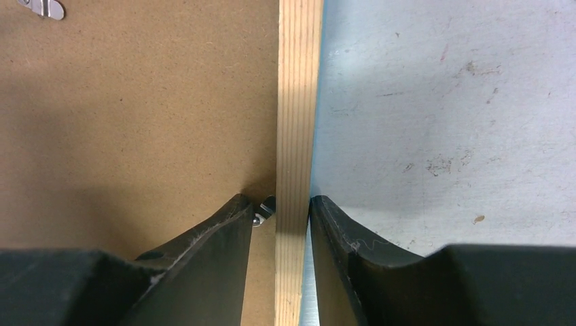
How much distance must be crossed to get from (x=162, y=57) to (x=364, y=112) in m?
0.091

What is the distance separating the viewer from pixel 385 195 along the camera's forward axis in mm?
146

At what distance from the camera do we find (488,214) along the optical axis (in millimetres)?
142

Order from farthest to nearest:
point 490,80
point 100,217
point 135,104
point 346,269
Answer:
1. point 100,217
2. point 135,104
3. point 490,80
4. point 346,269

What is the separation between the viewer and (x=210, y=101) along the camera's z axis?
13.2 cm

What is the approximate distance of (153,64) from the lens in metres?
0.129

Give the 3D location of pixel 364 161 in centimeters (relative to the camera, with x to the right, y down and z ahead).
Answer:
(3.7, 0.0, 14.1)

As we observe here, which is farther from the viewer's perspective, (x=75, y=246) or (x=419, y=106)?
(x=75, y=246)

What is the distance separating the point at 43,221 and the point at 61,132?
0.235 feet

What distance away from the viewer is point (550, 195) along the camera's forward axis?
13.3 centimetres

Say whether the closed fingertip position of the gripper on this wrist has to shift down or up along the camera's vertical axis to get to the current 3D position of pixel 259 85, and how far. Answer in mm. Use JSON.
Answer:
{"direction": "up", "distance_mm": 51}

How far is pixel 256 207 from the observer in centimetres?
15.4

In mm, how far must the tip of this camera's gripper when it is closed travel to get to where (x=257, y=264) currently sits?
49

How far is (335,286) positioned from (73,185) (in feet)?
0.531

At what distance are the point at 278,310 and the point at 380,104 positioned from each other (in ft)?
0.419

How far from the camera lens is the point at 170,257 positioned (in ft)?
0.227

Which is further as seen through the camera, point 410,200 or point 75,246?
point 75,246

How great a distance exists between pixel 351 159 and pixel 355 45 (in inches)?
2.02

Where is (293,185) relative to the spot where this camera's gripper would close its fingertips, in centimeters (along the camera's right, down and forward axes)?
(0.6, -0.8, -1.8)

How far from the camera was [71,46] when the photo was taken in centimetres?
13.0

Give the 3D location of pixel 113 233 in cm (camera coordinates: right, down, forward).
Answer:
(-10.6, 4.4, 17.9)

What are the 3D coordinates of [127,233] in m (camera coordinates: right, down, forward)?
(-0.095, 0.043, 0.176)

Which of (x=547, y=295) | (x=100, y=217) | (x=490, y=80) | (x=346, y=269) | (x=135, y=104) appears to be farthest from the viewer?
(x=100, y=217)

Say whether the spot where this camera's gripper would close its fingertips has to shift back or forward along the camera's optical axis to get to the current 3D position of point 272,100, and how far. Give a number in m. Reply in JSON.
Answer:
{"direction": "back", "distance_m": 0.021}

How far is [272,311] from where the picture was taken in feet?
0.615

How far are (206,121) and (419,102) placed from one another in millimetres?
95

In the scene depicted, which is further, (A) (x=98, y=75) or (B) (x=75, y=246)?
(B) (x=75, y=246)
